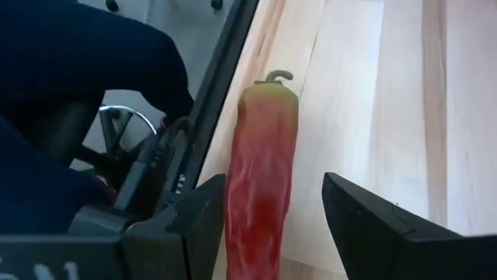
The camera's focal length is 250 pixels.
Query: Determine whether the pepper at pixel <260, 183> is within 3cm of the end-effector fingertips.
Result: yep
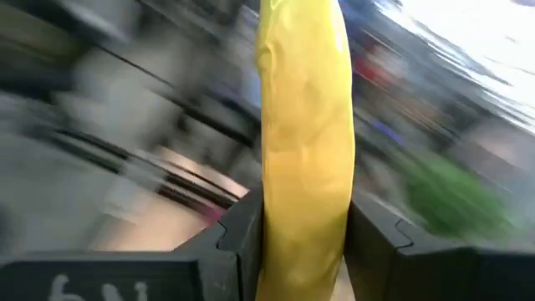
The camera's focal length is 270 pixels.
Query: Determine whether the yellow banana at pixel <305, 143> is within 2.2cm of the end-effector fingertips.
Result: nope
